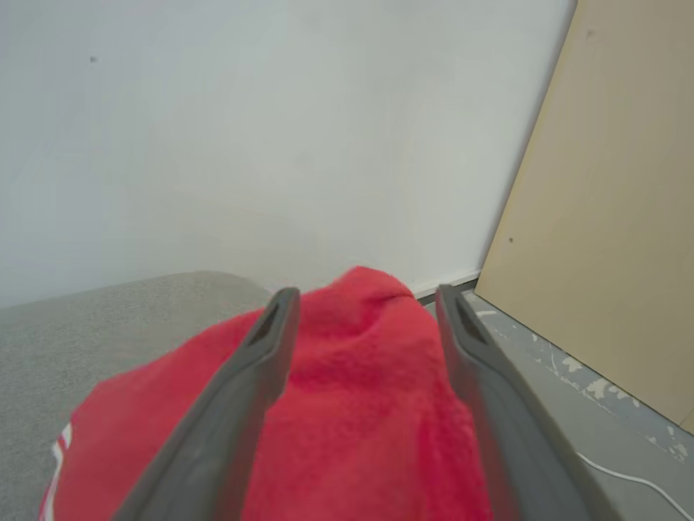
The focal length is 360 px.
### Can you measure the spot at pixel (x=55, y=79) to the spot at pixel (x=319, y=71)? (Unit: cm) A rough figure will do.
Straight line: 31 centimeters.

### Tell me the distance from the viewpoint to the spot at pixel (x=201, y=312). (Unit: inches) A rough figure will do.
I'd estimate 14 inches.

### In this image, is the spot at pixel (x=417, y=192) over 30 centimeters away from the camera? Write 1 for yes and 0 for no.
1

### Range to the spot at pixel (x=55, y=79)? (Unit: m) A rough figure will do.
Somewhere near 0.41 meters.

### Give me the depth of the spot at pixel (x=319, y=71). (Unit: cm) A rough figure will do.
It's 53 centimeters away.

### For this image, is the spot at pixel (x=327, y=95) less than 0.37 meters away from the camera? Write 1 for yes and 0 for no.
0

